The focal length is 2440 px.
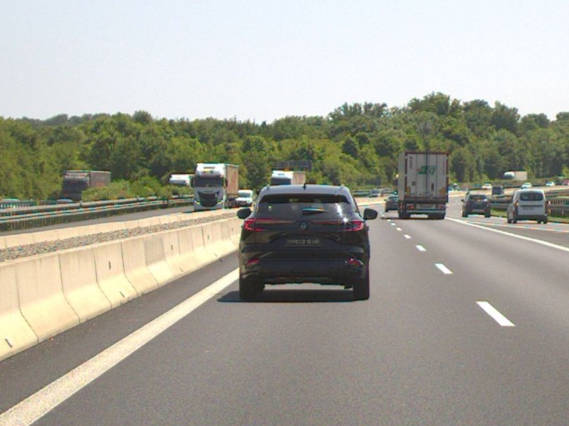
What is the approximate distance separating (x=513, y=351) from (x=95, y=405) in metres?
6.37

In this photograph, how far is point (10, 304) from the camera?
2204 centimetres

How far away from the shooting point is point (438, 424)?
15.6 metres

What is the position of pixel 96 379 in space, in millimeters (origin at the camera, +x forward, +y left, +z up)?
(19354, 1487, -1311)

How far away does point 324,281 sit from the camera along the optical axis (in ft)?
105

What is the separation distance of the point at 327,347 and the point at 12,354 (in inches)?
138

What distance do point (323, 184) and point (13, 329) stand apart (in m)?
11.3

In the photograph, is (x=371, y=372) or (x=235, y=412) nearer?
(x=235, y=412)

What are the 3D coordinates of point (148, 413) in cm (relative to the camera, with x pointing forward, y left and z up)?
(1647, 92, -134)

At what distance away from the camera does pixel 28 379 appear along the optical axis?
63.2 ft

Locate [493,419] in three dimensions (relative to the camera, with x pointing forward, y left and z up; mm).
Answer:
(16042, -1380, -1353)

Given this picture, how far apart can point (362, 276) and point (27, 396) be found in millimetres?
14582

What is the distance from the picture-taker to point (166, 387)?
729 inches

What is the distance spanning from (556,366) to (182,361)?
10.7ft

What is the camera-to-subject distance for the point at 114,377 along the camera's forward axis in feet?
63.5

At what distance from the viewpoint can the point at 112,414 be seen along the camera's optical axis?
52.9 feet

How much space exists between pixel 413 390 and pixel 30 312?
595 cm

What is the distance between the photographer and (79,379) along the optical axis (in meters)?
19.3

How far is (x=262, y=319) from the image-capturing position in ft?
90.6
